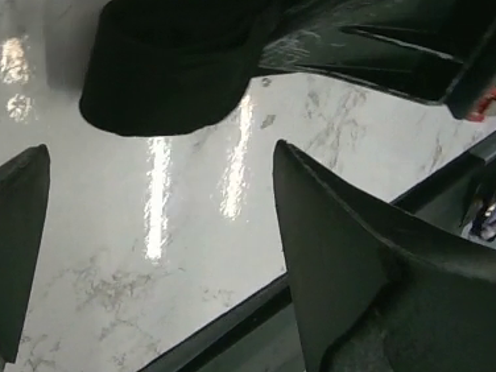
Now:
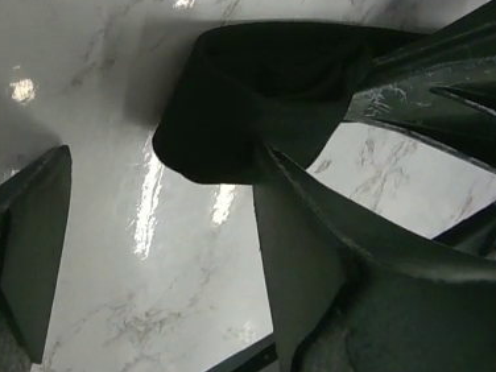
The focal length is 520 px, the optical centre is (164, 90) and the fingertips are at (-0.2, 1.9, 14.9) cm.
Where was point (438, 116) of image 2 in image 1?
[355, 55]
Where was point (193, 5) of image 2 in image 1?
out of view
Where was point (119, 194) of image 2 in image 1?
[57, 158]
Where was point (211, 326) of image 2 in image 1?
[186, 288]
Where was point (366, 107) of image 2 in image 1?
[286, 54]
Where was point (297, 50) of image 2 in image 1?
[206, 6]
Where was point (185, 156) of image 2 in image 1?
[116, 119]
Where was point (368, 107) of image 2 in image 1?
[288, 54]
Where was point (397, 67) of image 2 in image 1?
[307, 13]
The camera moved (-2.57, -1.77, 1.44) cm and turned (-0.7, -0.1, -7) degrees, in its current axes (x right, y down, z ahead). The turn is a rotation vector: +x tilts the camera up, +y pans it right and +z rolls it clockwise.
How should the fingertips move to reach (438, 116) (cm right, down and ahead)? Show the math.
Match in image 1: (355, 55)
Lens distortion: small
Corrected for the turn = (355, 55) rotated by (0.7, 0.1, 7) degrees = (359, 72)
Disparity in x = 359 - 438 = -79 px
Pixels from centre = 359 - 164 = 195 px
Depth = (focal length × move right - pixels from centre × move ahead) / disparity = (520 × (-2.57) - 195 × 1.44) / (-79) = (-1336.4 - 280.8) / (-79) = -1617.2 / (-79) = 20.5 cm
Right of the camera = (x - centre x) × depth / focal length = (438 - 164) × 20.5 / 520 = 10.8 cm
Down from the camera = (y - centre y) × depth / focal length = (116 - 90) × 20.5 / 520 = 1.0 cm
From the fingertips = (right, down, depth) - fingertips = (10.8, 1.0, 20.5) - (-0.2, 1.9, 14.9) = (11.0, -0.9, 5.6) cm
Between the fingers? no
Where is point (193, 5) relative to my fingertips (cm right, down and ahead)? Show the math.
Match in image 1: out of view, so can't triangulate
Depth by eye ≈ 15.2 cm
Right of the camera = (x - centre x) × depth / focal length = (193 - 164) × 15.2 / 520 = 0.8 cm
Down from the camera = (y - centre y) × depth / focal length = (5 - 90) × 15.2 / 520 = -2.5 cm
From the fingertips = (right, down, depth) - fingertips = (0.8, -2.5, 15.2) - (-0.2, 1.9, 14.9) = (1.0, -4.4, 0.3) cm
Between the fingers? no
